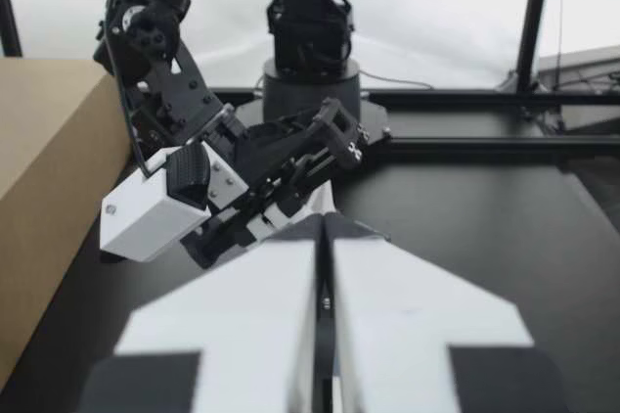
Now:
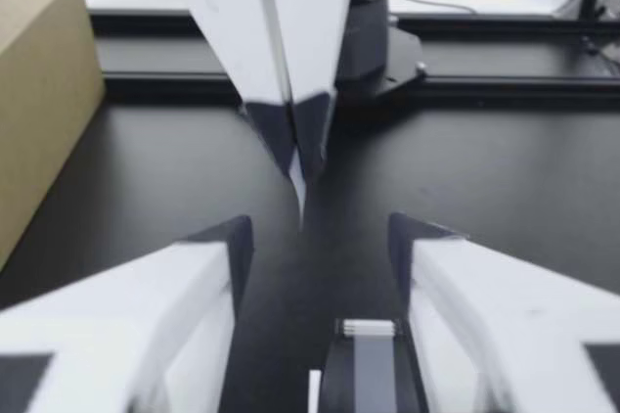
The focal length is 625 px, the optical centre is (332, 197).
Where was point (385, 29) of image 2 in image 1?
[358, 102]
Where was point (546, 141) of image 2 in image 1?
[487, 187]
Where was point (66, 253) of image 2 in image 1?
[109, 274]
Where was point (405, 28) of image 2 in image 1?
[374, 101]
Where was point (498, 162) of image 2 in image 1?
[448, 203]
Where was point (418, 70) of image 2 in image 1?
[384, 133]
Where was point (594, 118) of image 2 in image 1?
[526, 169]
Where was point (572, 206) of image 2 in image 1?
[505, 233]
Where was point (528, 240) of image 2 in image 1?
[470, 258]
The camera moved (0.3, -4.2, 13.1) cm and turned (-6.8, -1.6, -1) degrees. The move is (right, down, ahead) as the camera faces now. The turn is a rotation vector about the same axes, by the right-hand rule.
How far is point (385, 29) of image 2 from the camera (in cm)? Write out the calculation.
In image 1: (358, 102)
Lens distortion: small
Without the rotation = (358, 102) rotated by (6.8, 1.6, 1) degrees = (379, 25)
Parallax in x = 379 - 385 = -6 px, too small to triangulate
Depth ~ 61.2 cm
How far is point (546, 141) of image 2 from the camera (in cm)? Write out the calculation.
In image 1: (487, 187)
Lens distortion: small
Without the rotation = (487, 187) rotated by (6.8, 1.6, 1) degrees = (508, 115)
Parallax in x = 508 - 546 = -38 px
Pixels from centre = 508 - 332 = 176 px
Depth = (focal length * move right - pixels from centre * move ahead) / parallax = (625 * 0.3 - 176 * 13.1) / (-38) = (187.5 - 2305.6) / (-38) = -2118.1 / (-38) = 55.7 cm
